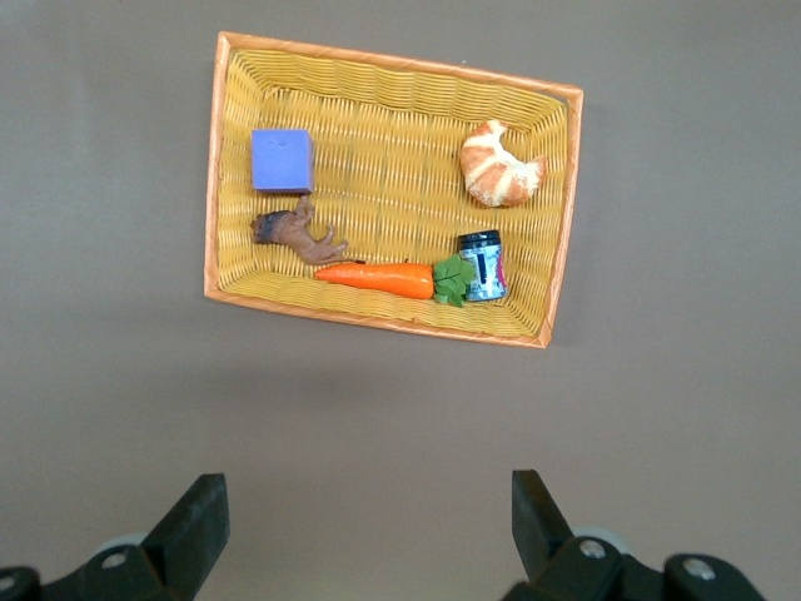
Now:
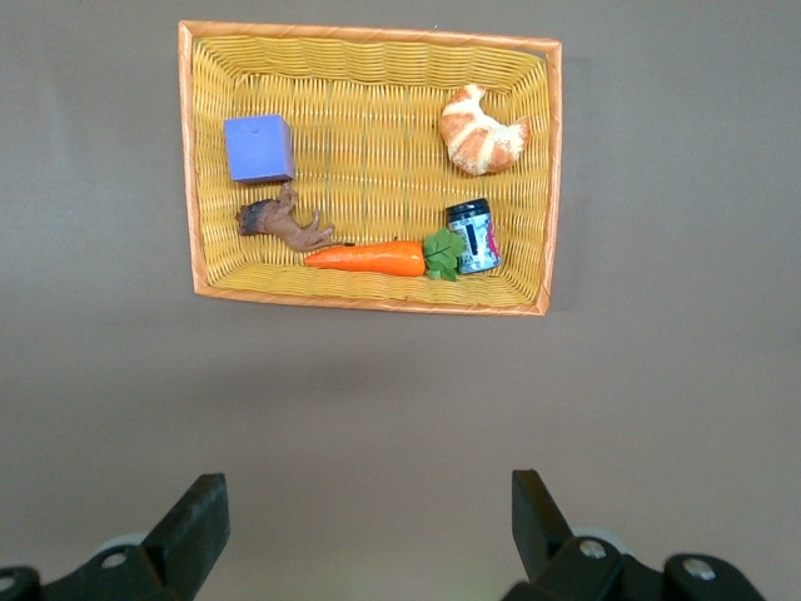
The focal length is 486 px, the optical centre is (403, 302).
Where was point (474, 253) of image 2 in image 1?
[483, 282]
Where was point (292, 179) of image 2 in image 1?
[310, 193]
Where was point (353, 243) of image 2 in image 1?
[364, 261]
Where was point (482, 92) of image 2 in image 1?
[503, 128]
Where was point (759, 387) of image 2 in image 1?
[743, 435]
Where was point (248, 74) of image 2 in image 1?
[278, 88]
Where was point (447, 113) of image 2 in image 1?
[468, 145]
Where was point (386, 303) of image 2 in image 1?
[392, 323]
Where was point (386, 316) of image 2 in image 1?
[389, 335]
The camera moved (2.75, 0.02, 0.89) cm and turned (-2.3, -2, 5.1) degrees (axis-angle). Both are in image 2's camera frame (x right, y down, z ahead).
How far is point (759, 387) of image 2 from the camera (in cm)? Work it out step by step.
In image 1: (743, 435)
Lens distortion: small
Corrected for the turn = (743, 435) rotated by (2.3, 2, -5.1) degrees = (776, 386)
Parallax in x = 776 - 759 = 17 px
Pixels from centre = 776 - 403 = 373 px
Depth = (focal length * move right - pixels from centre * move ahead) / parallax = (486 * 2.75 - 373 * 0.89) / 17 = (1336.5 - 331.97) / 17 = 1004.53 / 17 = 59.1 cm
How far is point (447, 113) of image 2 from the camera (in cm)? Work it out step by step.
In image 1: (468, 145)
Lens distortion: small
Corrected for the turn = (468, 145) rotated by (2.3, 2, -5.1) degrees = (471, 116)
Parallax in x = 471 - 447 = 24 px
Pixels from centre = 471 - 403 = 68 px
Depth = (focal length * move right - pixels from centre * move ahead) / parallax = (486 * 2.75 - 68 * 0.89) / 24 = (1336.5 - 60.52) / 24 = 1275.98 / 24 = 53.2 cm
